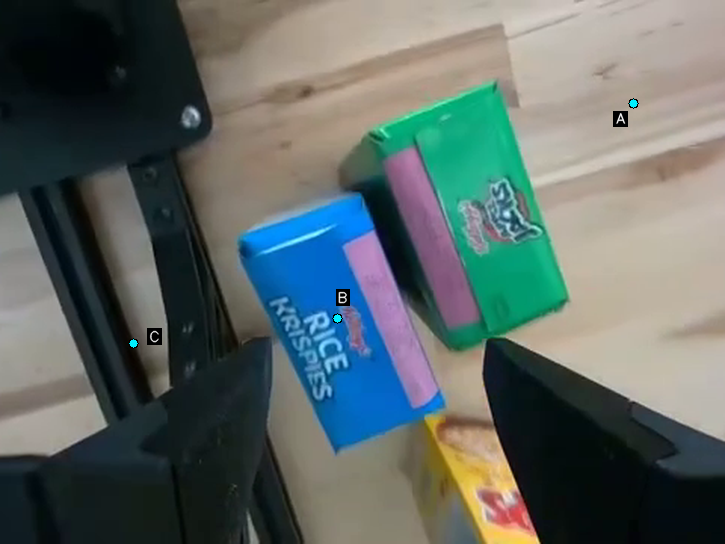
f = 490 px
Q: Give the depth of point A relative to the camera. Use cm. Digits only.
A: 27.0
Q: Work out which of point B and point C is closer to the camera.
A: point B
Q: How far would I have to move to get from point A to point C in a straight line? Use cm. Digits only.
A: 29.5
